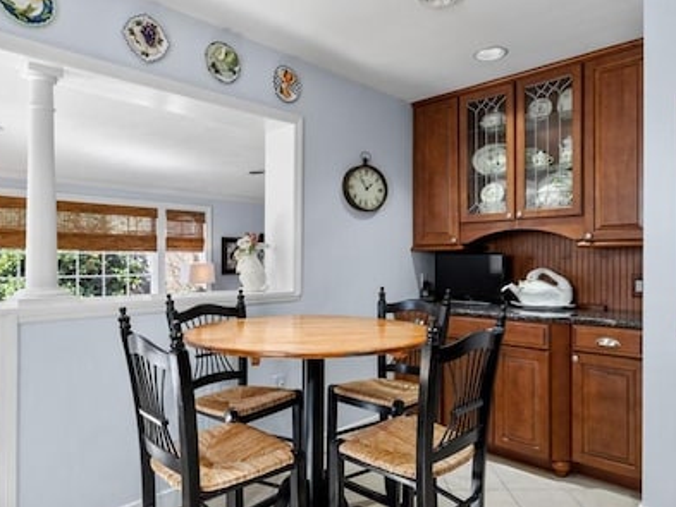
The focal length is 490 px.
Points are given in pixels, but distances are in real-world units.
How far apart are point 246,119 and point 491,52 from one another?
144 cm

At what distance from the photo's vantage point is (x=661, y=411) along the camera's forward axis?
82.6 inches

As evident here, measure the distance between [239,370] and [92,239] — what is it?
15.3 ft

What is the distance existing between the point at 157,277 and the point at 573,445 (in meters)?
5.59

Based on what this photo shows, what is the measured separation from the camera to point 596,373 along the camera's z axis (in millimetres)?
2550

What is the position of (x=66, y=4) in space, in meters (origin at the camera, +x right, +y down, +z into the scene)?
(-1.11, -1.02, 2.10)

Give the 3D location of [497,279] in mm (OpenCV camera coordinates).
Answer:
(1132, 186, 3407)

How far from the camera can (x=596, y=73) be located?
109 inches

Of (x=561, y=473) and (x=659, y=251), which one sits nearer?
(x=659, y=251)

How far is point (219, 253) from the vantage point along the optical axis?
285 inches

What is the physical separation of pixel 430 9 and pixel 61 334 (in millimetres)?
2201

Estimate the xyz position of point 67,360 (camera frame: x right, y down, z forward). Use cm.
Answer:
(-113, 45, 210)

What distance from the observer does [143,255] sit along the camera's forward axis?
6.65 m

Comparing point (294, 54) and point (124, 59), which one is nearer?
point (124, 59)

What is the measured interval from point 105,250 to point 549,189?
211 inches

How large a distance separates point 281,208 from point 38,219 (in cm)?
128

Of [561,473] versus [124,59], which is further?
[561,473]

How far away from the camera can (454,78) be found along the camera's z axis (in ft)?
10.5

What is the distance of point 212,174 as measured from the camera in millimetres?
5842

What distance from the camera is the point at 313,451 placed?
1.87 metres

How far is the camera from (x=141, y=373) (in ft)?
4.88

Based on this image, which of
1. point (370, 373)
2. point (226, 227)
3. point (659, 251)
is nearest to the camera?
point (659, 251)

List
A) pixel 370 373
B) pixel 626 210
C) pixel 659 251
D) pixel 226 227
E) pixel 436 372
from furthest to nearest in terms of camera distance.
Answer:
1. pixel 226 227
2. pixel 370 373
3. pixel 626 210
4. pixel 659 251
5. pixel 436 372
